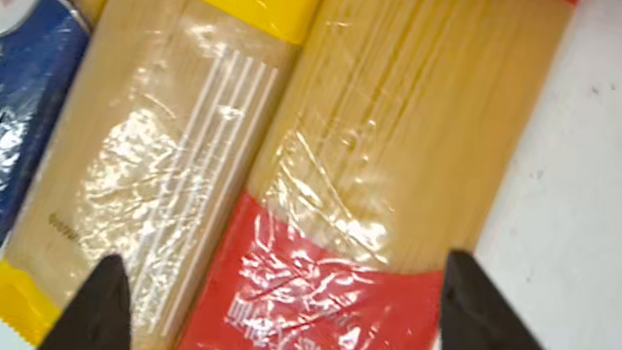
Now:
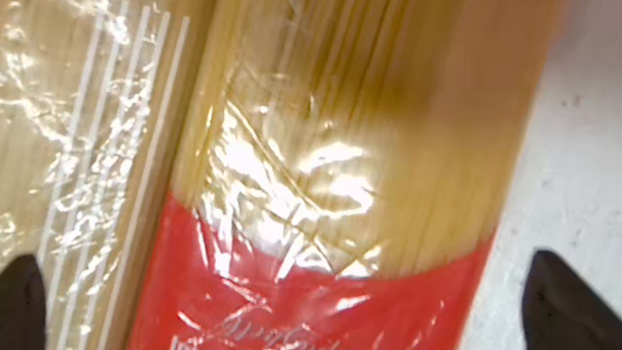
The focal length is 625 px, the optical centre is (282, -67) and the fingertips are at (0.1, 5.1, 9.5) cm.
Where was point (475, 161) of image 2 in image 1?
[463, 202]
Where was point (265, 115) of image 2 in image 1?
[323, 145]
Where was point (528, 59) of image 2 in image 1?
[507, 138]
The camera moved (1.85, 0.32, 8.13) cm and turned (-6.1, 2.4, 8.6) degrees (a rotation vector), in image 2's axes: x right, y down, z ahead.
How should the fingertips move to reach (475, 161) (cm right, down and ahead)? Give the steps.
In image 1: (463, 202)
Lens distortion: small, but non-square pixels can throw off triangulation
Depth by eye: about 15.6 cm
Right of the camera: about 4.8 cm
Down from the camera: about 5.3 cm
From the fingertips = (right, down, depth) - fingertips = (4.8, 5.3, 15.6) - (0.1, 5.1, 9.5) = (4.7, 0.2, 6.1) cm
Would closing now pinch that exact spot? no
